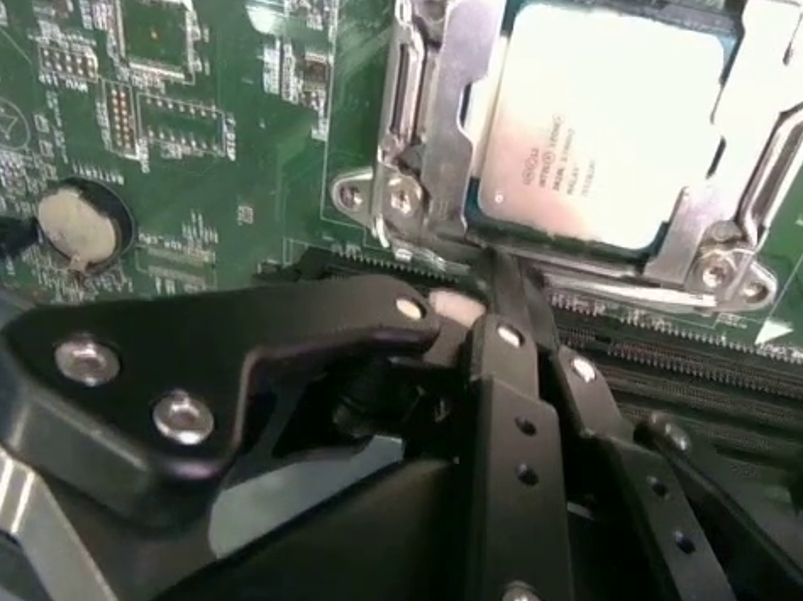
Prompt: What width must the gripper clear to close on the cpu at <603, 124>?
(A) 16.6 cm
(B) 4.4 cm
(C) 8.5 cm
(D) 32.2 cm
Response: (B)

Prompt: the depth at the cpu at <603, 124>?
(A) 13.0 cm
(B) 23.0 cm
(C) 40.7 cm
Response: (A)

